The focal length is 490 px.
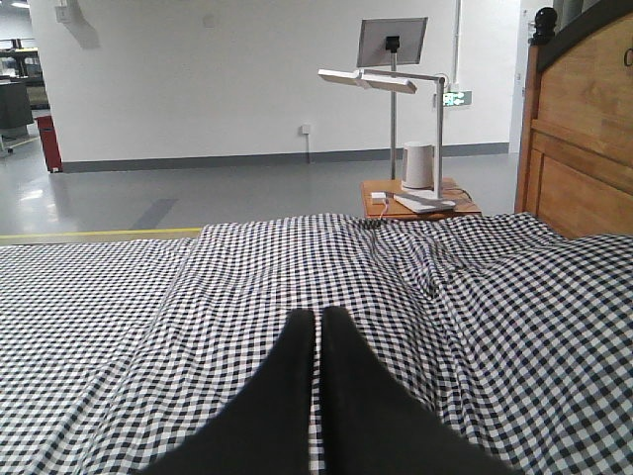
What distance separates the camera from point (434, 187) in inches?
69.15

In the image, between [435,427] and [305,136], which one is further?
[305,136]

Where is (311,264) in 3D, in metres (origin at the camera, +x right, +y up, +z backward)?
(-0.016, -0.098, -1.111)

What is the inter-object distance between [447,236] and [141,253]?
2.908ft

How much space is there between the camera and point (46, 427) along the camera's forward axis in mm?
776

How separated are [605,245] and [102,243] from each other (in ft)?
4.471

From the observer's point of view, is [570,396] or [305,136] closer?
[570,396]

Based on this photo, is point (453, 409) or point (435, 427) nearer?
point (435, 427)

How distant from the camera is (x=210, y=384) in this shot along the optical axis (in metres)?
0.740

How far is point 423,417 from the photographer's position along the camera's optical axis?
73 millimetres

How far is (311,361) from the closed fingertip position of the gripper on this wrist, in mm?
31

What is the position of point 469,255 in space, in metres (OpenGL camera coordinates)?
(0.382, -0.086, -1.235)

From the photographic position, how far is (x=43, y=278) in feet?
4.265

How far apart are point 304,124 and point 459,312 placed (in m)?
3.771

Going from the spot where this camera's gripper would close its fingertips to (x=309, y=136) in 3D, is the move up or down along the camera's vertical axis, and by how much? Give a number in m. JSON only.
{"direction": "up", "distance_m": 0.832}

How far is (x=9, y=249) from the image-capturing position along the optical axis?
5.033 feet

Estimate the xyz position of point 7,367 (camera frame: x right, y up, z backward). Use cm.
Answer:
(-58.8, -27.6, -92.8)

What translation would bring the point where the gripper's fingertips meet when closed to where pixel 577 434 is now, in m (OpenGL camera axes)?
(0.319, -0.233, -0.486)

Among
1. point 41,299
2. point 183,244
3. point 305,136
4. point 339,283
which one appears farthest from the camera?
point 305,136

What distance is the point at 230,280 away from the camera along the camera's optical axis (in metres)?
1.112

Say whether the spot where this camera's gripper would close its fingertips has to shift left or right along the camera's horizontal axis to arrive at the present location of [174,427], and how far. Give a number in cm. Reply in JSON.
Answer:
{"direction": "left", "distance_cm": 18.8}

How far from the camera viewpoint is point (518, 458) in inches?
24.94

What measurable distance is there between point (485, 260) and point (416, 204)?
56.1 cm

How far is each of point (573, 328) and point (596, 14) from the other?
2.252 feet

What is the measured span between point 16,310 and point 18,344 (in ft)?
0.558

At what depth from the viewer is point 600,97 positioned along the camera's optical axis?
1.052 m

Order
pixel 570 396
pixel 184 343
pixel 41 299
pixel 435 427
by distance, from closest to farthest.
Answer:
pixel 435 427 < pixel 570 396 < pixel 184 343 < pixel 41 299
